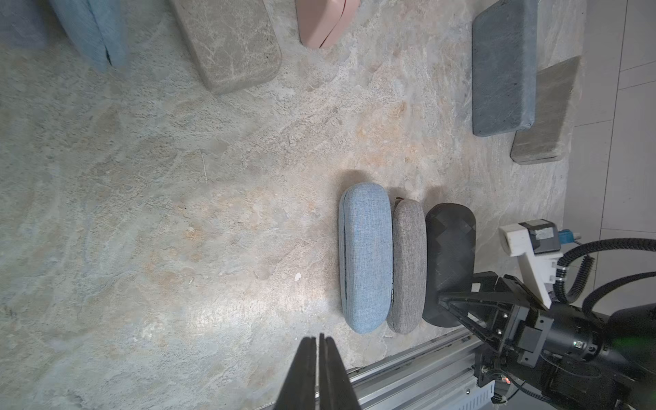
To point right at the pink case at pixel (324, 17), the image-frame shift for the gripper is up.
Ignoring sideways offset, the pink case at pixel (324, 17) is ahead of the fingertips along the tool axis by 17 centimetres.
